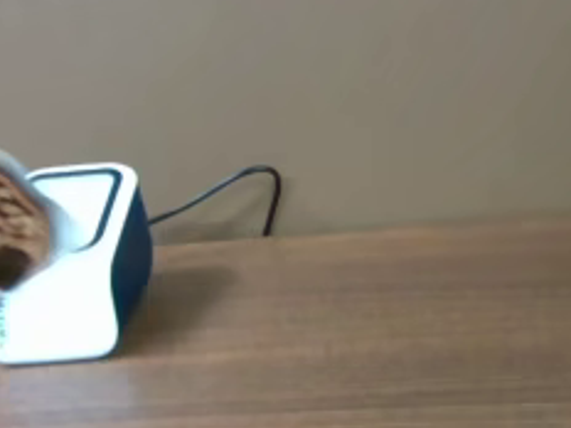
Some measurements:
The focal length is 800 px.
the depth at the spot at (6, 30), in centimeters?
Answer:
about 62.9 centimeters
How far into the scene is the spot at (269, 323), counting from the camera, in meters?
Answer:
about 0.523 meters
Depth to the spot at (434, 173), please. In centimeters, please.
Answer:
about 61.5 centimeters
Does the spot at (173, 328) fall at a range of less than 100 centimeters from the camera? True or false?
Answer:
true
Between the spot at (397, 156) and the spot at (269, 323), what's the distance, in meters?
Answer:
about 0.175 meters
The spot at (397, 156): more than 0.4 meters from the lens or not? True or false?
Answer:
true
